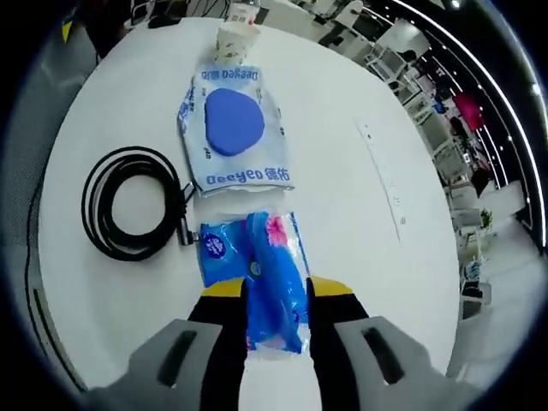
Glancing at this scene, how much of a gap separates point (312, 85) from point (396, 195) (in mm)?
303

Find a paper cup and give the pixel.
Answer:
(236, 41)

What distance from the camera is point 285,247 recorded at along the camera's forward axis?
15.0 centimetres

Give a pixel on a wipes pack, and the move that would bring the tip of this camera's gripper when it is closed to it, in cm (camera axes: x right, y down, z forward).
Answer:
[231,128], offset (-6.6, -14.3, 7.1)

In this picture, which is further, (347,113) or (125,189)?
(347,113)

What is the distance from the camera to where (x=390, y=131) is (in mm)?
439

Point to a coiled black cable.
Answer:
[133,203]

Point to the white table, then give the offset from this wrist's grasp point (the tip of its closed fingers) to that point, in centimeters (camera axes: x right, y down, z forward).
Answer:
(360,197), offset (12.0, -6.3, 14.0)

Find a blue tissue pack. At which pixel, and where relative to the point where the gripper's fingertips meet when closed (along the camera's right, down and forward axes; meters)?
(255, 278), offset (-0.030, 0.010, 0.017)

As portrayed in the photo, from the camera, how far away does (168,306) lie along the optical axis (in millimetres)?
122

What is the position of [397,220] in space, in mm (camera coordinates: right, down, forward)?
(236, 36, 299)

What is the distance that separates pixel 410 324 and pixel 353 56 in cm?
444.1

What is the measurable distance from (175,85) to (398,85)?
317.6 cm

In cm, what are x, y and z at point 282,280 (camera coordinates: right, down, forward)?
(0.4, 6.4, 13.8)

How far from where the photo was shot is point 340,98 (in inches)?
14.43

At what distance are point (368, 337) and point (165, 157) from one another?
0.668 ft

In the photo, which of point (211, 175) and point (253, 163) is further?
point (253, 163)

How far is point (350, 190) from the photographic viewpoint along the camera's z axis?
26.3cm

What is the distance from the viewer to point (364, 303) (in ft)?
0.68

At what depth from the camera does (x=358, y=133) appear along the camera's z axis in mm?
338

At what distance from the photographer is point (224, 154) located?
19.1 cm

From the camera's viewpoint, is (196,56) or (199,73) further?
(196,56)
